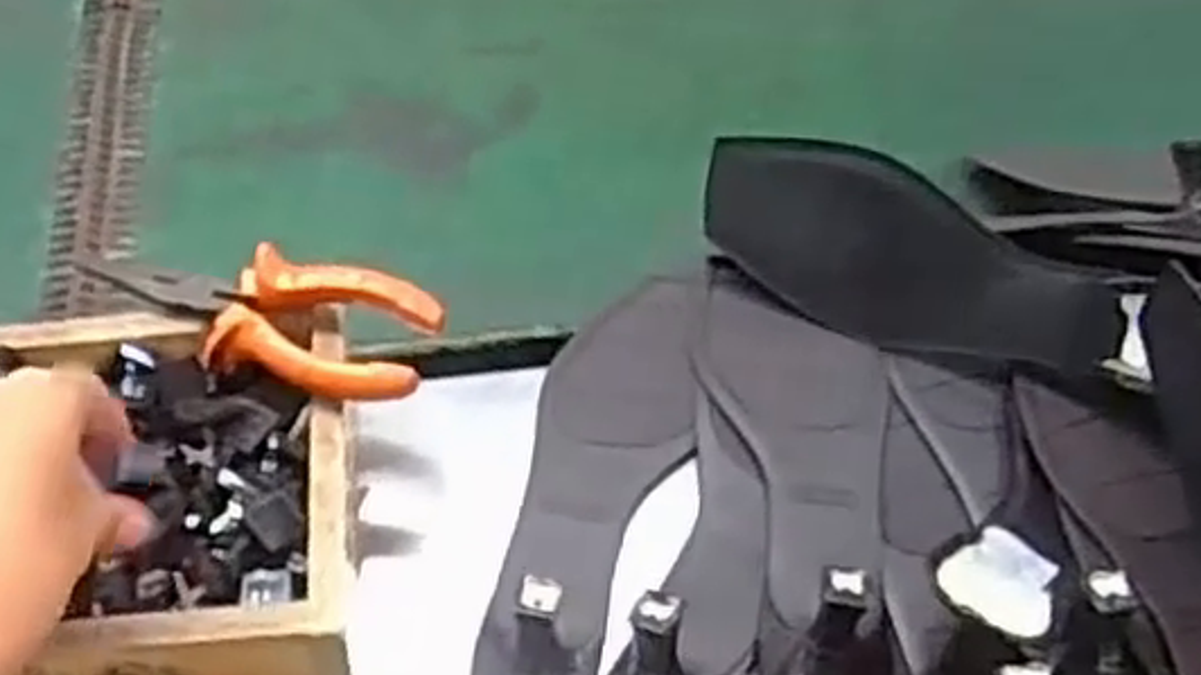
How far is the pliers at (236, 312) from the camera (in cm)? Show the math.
Edge pixels: (72, 259), (443, 326)
Physical span parallel to the image plane ≈ 15.0 cm
Span in the image = √((443 − 72)² + (326 − 259)²) = 377 px
Focal length ≈ 1410 px
Distance = focal length × physical span ÷ span in the image = 1410 × 15.0 ÷ 377 = 56.1 cm
